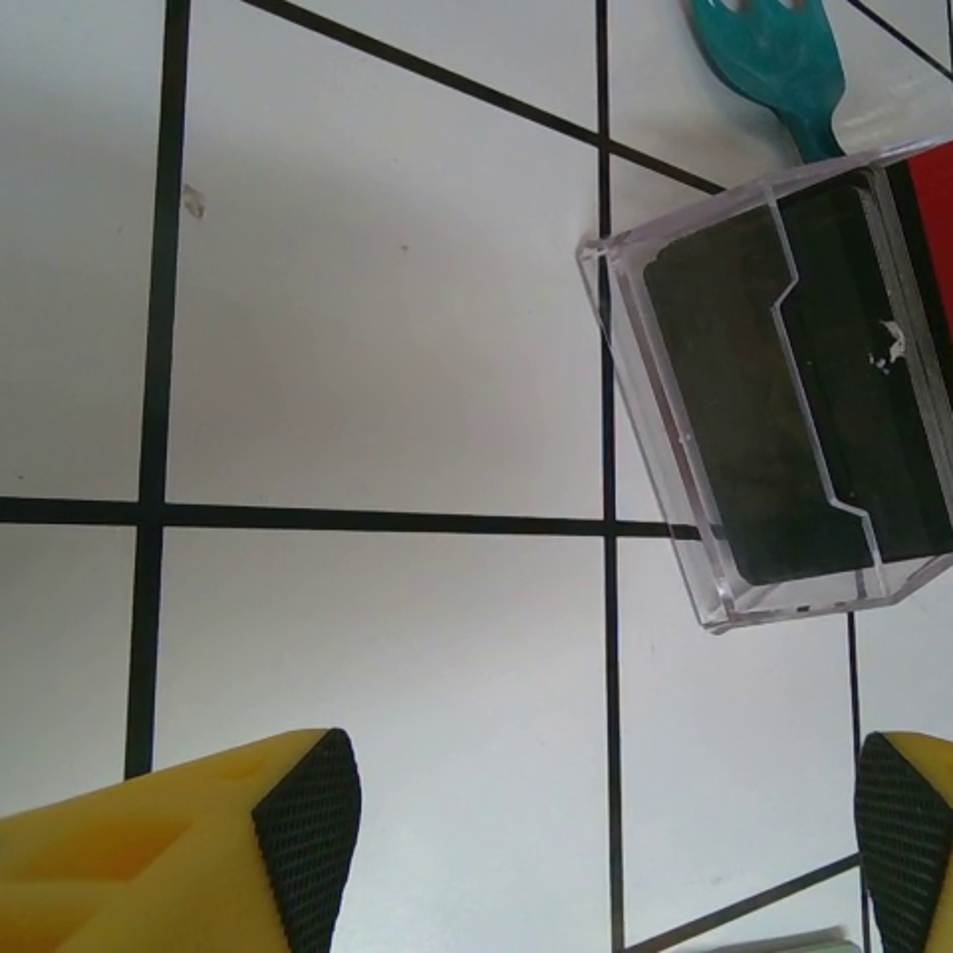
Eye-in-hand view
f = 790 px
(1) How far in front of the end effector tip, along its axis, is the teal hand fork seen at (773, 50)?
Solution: Roughly 213 millimeters
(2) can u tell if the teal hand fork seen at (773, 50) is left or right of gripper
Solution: Right
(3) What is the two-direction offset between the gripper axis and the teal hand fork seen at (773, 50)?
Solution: 53 millimeters to the right / 85 millimeters up
